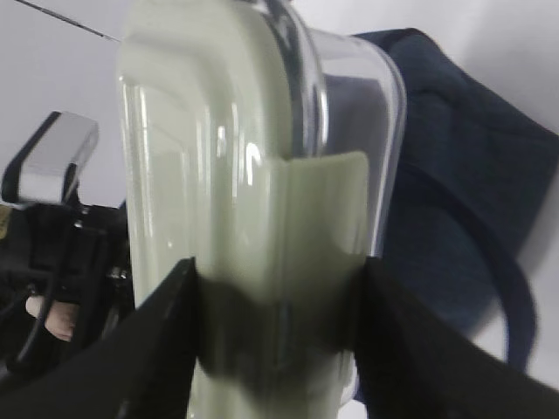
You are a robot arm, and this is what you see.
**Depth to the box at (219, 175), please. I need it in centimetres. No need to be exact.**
The camera is separated from the box at (219, 175) by 11 cm.

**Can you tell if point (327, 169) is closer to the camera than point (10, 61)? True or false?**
true

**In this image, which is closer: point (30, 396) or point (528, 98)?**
Depth-wise, of point (30, 396) and point (528, 98), the nearer is point (30, 396).

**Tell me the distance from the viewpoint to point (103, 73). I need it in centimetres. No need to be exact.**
The estimated depth of point (103, 73) from the camera is 67 cm.

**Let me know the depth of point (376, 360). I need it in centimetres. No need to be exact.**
Relative to the camera, point (376, 360) sits at a depth of 9 cm.

